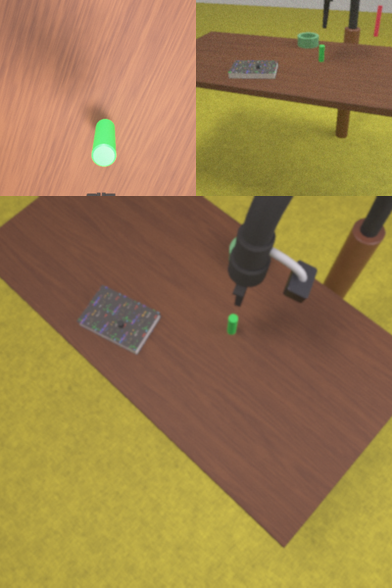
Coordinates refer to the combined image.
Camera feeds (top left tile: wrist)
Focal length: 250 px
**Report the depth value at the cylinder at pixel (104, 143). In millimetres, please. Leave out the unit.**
230

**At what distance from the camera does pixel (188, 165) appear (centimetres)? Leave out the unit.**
30.6

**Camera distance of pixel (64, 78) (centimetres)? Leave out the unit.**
28.6

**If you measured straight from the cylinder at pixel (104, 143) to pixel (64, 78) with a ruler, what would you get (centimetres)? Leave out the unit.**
9.6

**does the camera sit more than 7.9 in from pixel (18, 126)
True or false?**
true

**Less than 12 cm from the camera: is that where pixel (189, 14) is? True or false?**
false

